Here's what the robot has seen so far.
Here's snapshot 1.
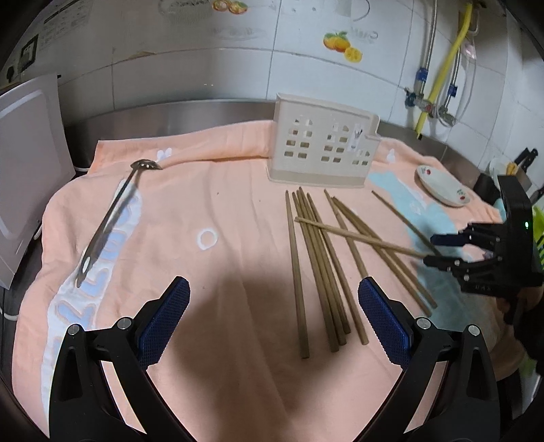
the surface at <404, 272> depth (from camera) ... 23.3 cm
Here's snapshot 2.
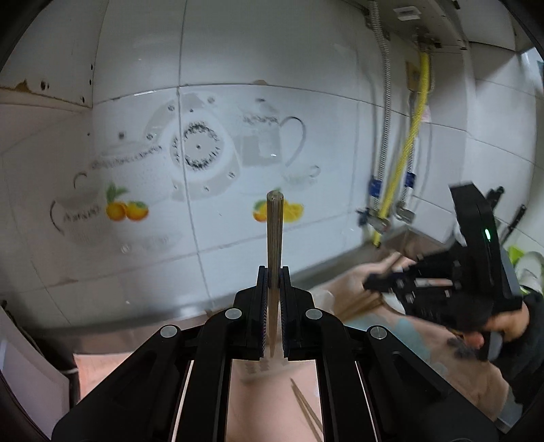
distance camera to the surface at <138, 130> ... 20.7 cm
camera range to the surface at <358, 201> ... 45.3 cm
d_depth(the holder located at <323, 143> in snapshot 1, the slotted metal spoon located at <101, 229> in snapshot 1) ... 10.2 cm
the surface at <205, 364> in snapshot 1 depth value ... 13.4 cm
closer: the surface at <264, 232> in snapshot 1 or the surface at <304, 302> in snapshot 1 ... the surface at <304, 302> in snapshot 1
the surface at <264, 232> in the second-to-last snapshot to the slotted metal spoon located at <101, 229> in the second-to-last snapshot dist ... 22.0 cm
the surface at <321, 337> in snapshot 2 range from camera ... 6.6 cm
